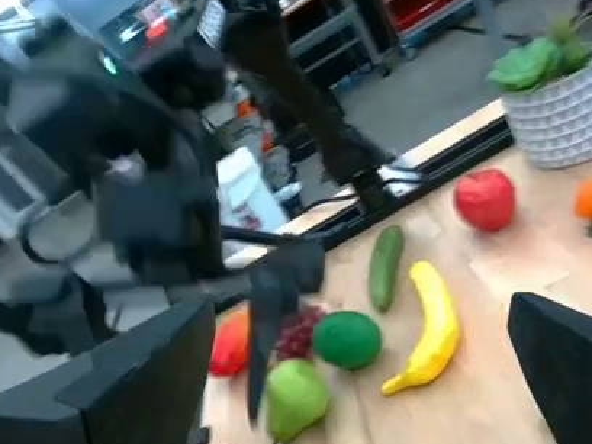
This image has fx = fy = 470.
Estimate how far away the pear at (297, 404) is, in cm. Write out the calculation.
True size ~ 8.2 cm
Opposite edges: (297, 359), (297, 436)
Size in pixels = 436 - 359 = 77 px
Distance = focal length * true size / size in pixels = 470 * 8.2 / 77 = 50.1 cm
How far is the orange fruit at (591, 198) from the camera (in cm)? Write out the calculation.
True size ~ 4.2 cm
Opposite edges: (591, 179), (591, 216)
Size in pixels = 216 - 179 = 37 px
Distance = focal length * true size / size in pixels = 470 * 4.2 / 37 = 53.4 cm
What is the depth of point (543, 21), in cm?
325.7
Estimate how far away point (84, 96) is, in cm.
24.3
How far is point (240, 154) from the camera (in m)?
2.525
